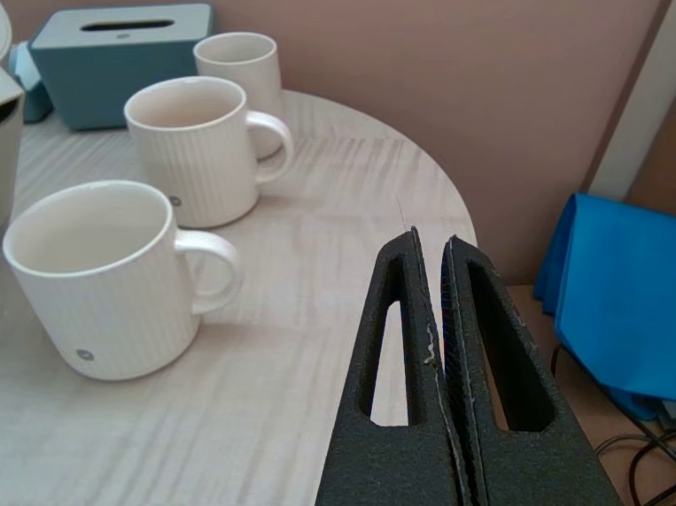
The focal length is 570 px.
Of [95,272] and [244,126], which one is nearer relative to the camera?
[95,272]

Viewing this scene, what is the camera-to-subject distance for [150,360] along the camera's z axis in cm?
37.0

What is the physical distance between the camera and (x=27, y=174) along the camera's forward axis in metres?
0.58

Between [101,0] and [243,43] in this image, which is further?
[101,0]

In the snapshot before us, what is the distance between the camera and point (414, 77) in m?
0.72

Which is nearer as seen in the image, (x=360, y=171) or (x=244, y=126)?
(x=244, y=126)

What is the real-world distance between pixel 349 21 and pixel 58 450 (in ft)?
1.79

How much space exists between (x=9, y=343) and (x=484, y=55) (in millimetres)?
583

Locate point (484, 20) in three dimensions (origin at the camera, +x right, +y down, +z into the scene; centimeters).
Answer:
(17.4, -27.5, 66.5)

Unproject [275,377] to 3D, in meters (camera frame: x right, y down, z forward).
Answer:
(-0.039, 0.081, 0.373)

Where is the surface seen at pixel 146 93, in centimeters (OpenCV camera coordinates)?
(-15.7, -13.3, 49.2)

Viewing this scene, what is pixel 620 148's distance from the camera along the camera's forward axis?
72.9cm

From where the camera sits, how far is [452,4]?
0.66 m

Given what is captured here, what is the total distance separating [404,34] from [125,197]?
0.43 meters

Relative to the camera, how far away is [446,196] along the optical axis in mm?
516

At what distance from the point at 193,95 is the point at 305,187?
12.4 cm

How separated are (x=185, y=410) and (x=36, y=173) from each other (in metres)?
0.35

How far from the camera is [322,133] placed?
0.62 m

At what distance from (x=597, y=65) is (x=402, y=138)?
29.1 cm

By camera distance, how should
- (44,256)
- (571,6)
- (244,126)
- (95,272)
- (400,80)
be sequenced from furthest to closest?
1. (400,80)
2. (571,6)
3. (244,126)
4. (44,256)
5. (95,272)

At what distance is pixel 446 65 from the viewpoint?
70.5cm

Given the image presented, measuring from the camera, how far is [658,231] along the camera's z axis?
0.69m

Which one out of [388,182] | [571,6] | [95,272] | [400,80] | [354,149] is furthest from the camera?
[400,80]
